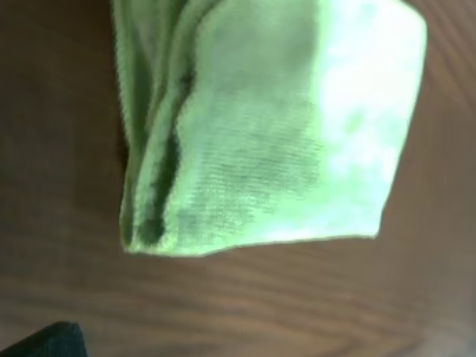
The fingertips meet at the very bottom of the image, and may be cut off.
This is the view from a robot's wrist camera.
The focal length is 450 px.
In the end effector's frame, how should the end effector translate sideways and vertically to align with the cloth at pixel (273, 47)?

Move the gripper 0.4 cm to the left and 4.8 cm up.

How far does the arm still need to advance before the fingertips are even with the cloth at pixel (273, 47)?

8.2 cm ahead.

